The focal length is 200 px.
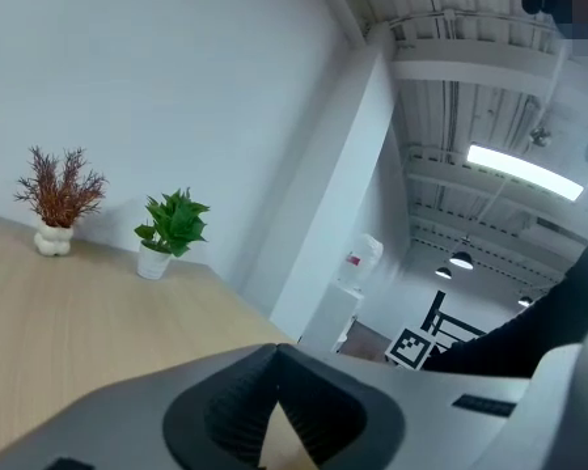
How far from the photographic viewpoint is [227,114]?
101.0cm

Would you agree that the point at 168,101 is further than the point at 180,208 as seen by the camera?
Yes

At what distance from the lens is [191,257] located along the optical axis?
1086 mm

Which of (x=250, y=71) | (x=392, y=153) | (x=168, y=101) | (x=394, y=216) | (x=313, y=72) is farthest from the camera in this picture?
(x=394, y=216)

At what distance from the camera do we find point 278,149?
1.356m

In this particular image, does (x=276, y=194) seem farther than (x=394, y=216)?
No

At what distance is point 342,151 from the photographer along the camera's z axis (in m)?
1.438

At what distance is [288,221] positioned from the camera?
4.741 feet

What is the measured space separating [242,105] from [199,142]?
36.6 cm

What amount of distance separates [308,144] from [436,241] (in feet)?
19.594

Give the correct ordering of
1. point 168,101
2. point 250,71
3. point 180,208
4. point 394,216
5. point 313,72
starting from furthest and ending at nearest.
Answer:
point 394,216
point 313,72
point 250,71
point 168,101
point 180,208

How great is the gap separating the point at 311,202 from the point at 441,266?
5.841m

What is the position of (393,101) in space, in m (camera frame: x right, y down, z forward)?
(1.150, -1.536, 1.933)

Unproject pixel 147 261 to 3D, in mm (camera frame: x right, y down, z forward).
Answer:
(-527, 90, 601)

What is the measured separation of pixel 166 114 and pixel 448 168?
4522 millimetres

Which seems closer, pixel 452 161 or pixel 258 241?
pixel 258 241

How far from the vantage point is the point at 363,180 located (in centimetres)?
175.0

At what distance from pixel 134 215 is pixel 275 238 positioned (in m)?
0.926

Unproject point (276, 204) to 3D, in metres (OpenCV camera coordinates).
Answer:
(-0.127, -0.228, 1.474)

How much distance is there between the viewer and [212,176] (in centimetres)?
106.5

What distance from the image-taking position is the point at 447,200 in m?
4.497

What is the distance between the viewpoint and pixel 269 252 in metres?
1.446

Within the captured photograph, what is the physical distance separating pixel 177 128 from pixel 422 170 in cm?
429.8
